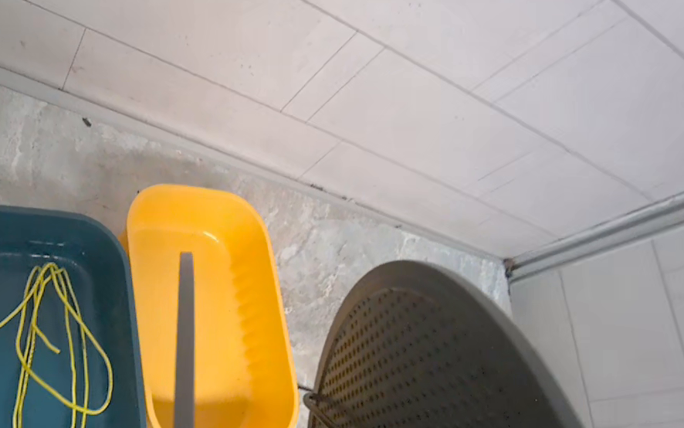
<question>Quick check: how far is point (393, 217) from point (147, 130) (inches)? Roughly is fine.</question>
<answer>17 in</answer>
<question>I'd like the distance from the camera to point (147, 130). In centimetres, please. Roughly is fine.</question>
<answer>58 cm</answer>
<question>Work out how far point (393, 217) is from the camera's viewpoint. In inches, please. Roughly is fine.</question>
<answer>34 in</answer>
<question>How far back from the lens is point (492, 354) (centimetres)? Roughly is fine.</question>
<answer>12 cm</answer>
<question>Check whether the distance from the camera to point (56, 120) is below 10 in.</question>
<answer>no</answer>
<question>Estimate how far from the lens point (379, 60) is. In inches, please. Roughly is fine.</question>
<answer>24 in</answer>
